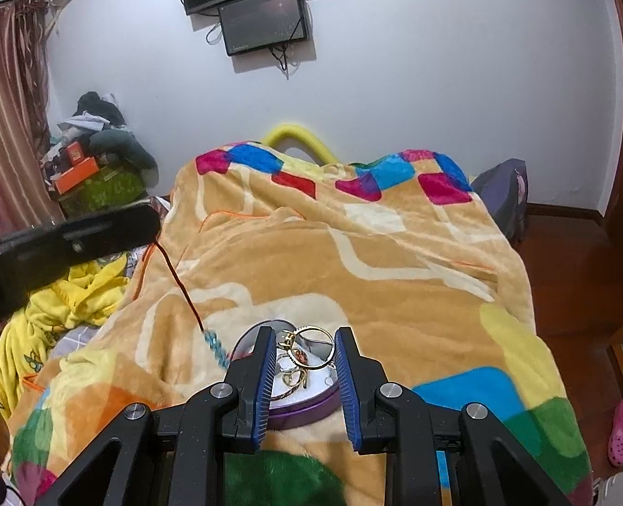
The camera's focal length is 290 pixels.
Does the point at 512,208 lie beyond 2 m of the camera? no
Does the point at 459,397 lie beyond 0.08 m of the camera? yes
Does the point at 249,352 lie beyond 0.4 m of the camera? no
Does the point at 459,236 lie beyond 0.2 m of the camera? yes
Does the point at 99,116 lie beyond 0.5 m of the camera? yes
Does the point at 240,349 lie beyond 0.1 m of the camera? yes
